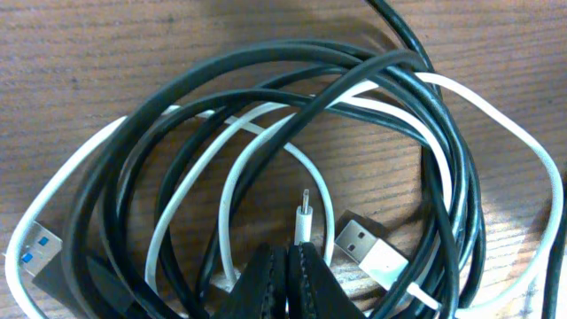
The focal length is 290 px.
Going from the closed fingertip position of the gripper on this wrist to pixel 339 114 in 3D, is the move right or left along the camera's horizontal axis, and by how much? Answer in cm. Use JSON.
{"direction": "right", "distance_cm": 2.1}

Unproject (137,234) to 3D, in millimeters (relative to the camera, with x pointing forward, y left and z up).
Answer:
(101, 52, -26)

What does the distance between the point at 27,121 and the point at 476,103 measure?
167mm

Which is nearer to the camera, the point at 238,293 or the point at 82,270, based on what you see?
the point at 238,293

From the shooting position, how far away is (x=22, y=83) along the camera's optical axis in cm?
9.4

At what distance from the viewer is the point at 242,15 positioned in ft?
0.349

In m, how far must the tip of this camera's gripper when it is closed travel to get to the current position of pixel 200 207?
0.035

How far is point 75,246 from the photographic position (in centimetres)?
8.4

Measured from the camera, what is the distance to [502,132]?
0.422 ft

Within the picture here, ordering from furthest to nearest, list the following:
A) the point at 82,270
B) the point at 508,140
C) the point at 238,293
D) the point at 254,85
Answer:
the point at 508,140, the point at 254,85, the point at 82,270, the point at 238,293

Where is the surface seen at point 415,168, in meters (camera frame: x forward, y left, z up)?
(0.121, -0.054, -0.004)

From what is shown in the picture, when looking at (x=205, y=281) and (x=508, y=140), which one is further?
(x=508, y=140)

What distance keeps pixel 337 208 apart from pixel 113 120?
0.288ft

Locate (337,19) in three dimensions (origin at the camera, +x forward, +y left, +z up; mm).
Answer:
(113, -21, 55)

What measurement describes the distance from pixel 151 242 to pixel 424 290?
10.4cm

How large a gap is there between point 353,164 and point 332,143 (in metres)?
0.012

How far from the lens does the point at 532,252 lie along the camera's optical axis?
0.133 m

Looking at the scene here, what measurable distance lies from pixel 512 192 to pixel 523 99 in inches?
1.69

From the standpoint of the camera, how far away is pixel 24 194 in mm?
94

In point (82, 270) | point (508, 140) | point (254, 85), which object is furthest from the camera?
point (508, 140)

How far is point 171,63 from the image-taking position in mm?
102

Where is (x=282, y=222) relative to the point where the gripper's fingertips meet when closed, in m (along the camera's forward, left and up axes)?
(0.015, 0.000, 0.010)

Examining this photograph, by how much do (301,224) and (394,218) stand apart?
4.1cm

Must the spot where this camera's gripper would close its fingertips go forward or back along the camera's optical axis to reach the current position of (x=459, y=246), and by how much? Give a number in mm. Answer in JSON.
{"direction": "forward", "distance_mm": 18}

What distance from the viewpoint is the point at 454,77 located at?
0.124 m

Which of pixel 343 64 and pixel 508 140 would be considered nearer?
pixel 343 64

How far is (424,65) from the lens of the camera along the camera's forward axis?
4.33 inches
